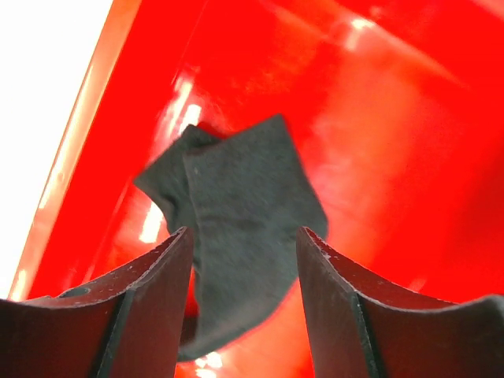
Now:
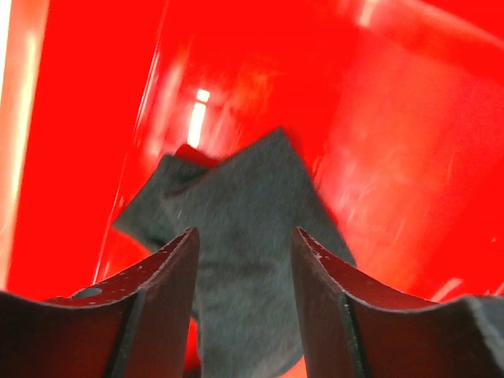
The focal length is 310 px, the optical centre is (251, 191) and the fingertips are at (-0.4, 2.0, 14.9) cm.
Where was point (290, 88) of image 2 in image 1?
[287, 86]
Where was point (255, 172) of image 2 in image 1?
[256, 147]
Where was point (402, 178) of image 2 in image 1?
[368, 164]
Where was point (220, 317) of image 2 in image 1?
[218, 261]
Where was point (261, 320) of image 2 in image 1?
[251, 267]
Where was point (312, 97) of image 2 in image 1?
[303, 94]
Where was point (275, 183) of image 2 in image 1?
[271, 157]
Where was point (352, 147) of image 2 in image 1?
[330, 135]
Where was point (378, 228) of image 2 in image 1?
[347, 202]
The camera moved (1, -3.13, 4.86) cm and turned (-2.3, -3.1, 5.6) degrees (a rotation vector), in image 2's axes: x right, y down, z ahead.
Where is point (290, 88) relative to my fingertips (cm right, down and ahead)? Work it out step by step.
Match in image 1: (287, 86)
Lens distortion: small
Corrected for the turn = (287, 86) rotated by (2.3, 3.1, -5.6) degrees = (293, 67)
Disparity in y = 67 − 88 = -21 px
Pixels from centre = 67 − 191 = -124 px
Depth = (focal length × move down − pixels from centre × move ahead) ÷ disparity = (310 × (-3.13) − (-124) × 4.86) ÷ (-21) = (-970.3 − (-602.64)) ÷ (-21) = -367.66 ÷ (-21) = 17.5 cm
Right of the camera = (x − centre x) × depth ÷ focal length = (290 − 251) × 17.5 ÷ 310 = 2.2 cm
Down from the camera = (y − centre y) × depth ÷ focal length = (88 − 191) × 17.5 ÷ 310 = -5.8 cm
Offset = (right, down, depth) − fingertips = (2.2, -5.8, 17.5) − (-0.4, 2.0, 14.9) = (2.6, -7.8, 2.6) cm
Would the fingertips close on that exact spot? no
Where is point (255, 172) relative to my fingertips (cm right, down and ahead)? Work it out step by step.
Match in image 1: (256, 147)
Lens distortion: small
Corrected for the turn = (256, 147) rotated by (2.3, 3.1, -5.6) degrees = (268, 133)
Disparity in y = 133 − 172 = -39 px
Pixels from centre = 133 − 191 = -58 px
Depth = (focal length × move down − pixels from centre × move ahead) ÷ disparity = (310 × (-3.13) − (-58) × 4.86) ÷ (-39) = (-970.3 − (-281.88)) ÷ (-39) = -688.42 ÷ (-39) = 17.7 cm
Right of the camera = (x − centre x) × depth ÷ focal length = (255 − 251) × 17.7 ÷ 310 = 0.2 cm
Down from the camera = (y − centre y) × depth ÷ focal length = (172 − 191) × 17.7 ÷ 310 = -1.1 cm
Offset = (right, down, depth) − fingertips = (0.2, -1.1, 17.7) − (-0.4, 2.0, 14.9) = (0.6, -3.1, 2.8) cm
Would the fingertips close on that exact spot? no
